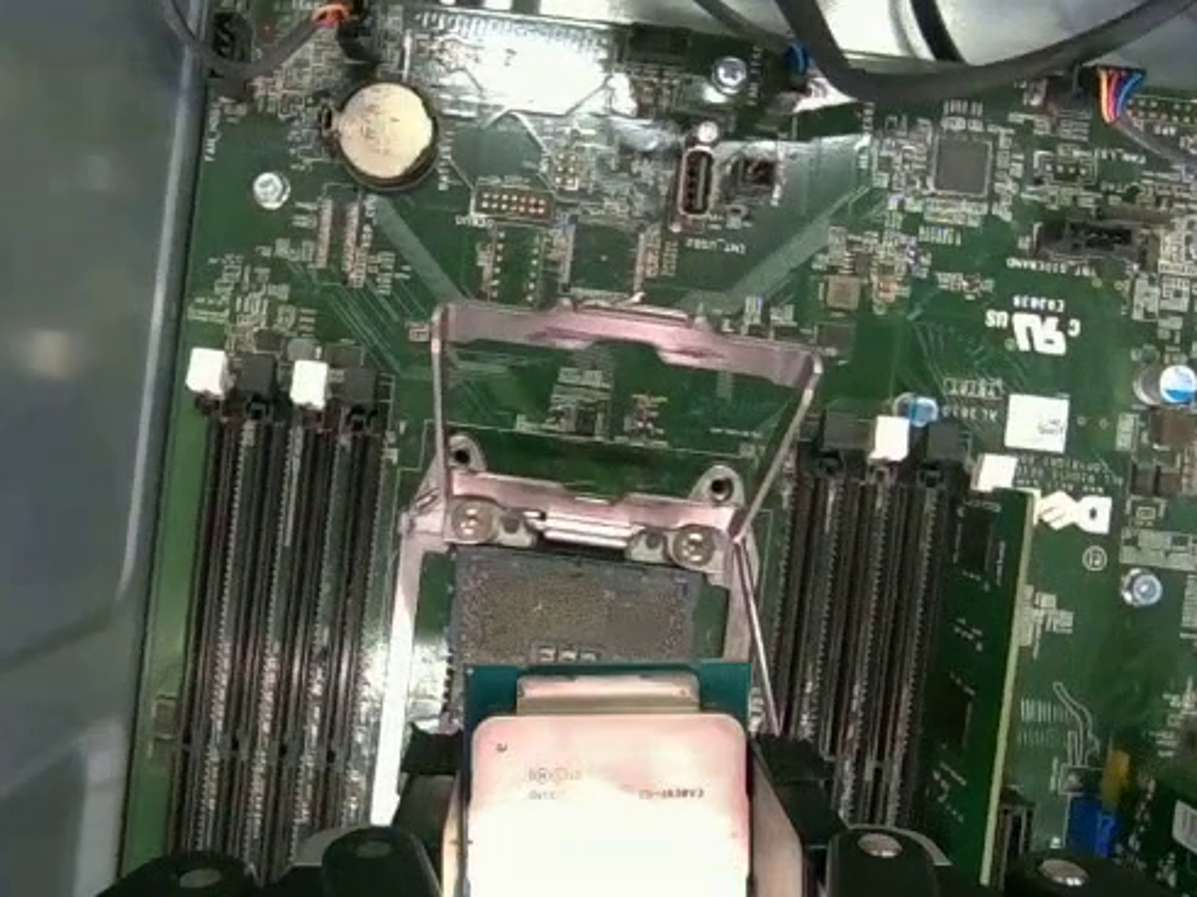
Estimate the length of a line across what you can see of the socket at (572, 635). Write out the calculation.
True size ≈ 5.8 cm
Endpoints: (446, 632), (721, 639)
Size in the image = √((721 − 446)² + (639 − 632)²) = 275 px
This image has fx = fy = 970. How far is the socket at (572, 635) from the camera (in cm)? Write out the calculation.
Distance from the camera = focal length × true size / size in the image = 970 × 5.8 / 275 = 20.5 cm
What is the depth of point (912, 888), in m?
0.100
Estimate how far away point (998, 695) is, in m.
0.176
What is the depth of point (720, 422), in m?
0.207
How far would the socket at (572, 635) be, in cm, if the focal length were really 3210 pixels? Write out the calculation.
Distance from the camera = focal length × true size / size in the image = 3210 × 5.8 / 275 = 67.7 cm
